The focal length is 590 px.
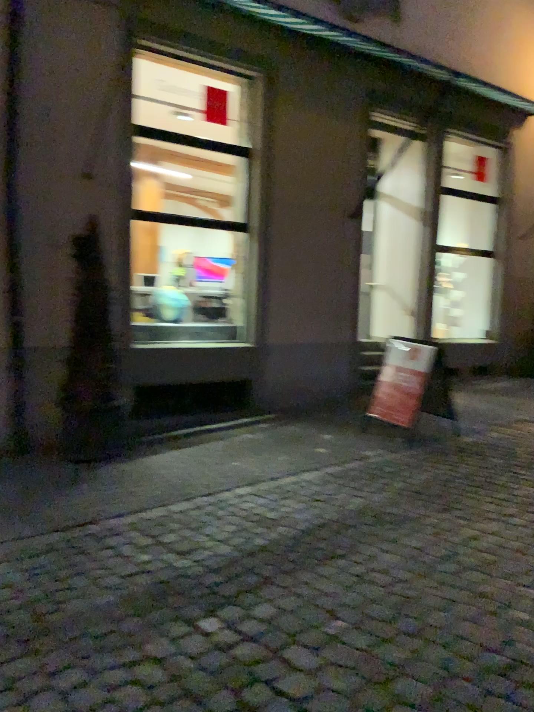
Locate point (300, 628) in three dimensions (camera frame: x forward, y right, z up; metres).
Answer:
(2.58, 0.15, -1.22)

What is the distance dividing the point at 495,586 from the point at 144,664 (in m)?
1.67

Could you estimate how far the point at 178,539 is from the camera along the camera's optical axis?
143 inches

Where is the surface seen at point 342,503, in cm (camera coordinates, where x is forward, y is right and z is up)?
(419, 54, -110)

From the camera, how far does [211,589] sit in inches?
117

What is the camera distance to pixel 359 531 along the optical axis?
144 inches

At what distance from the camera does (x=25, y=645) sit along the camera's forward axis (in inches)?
99.4

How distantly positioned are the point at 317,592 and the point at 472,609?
721 mm

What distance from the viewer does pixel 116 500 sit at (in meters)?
4.34

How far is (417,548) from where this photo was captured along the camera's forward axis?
11.0 ft

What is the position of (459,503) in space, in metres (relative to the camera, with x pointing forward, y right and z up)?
(4.08, 1.33, -1.07)

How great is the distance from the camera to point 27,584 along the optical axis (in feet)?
10.2

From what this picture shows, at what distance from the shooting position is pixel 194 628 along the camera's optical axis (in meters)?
2.62

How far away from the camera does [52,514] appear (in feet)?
13.5
